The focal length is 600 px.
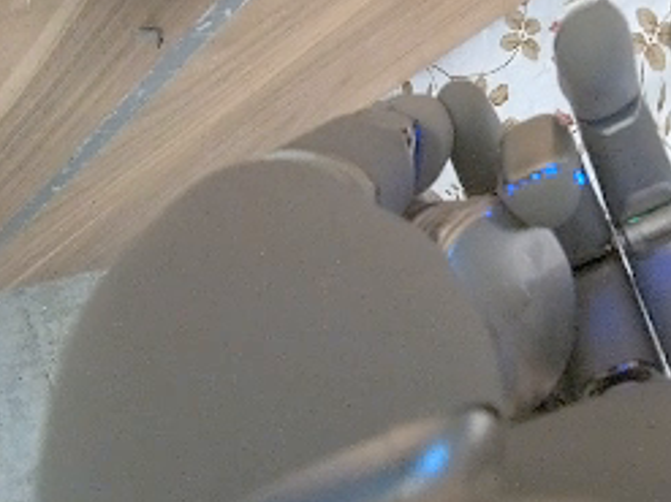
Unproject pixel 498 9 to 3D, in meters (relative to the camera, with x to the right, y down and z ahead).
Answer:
(0.139, -0.190, 0.491)

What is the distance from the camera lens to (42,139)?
505 mm

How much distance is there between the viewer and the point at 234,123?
1.911 ft

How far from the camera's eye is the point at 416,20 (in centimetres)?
46.7

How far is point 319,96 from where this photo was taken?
0.571 meters

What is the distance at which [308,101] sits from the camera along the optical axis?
578 millimetres

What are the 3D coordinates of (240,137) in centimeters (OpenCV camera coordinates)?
(-8.1, -10.0, 61.7)

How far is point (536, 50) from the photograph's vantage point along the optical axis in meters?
0.496

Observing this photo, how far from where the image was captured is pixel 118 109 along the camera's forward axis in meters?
0.491

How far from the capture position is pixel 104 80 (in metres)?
0.441

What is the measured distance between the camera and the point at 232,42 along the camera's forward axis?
43.1 cm
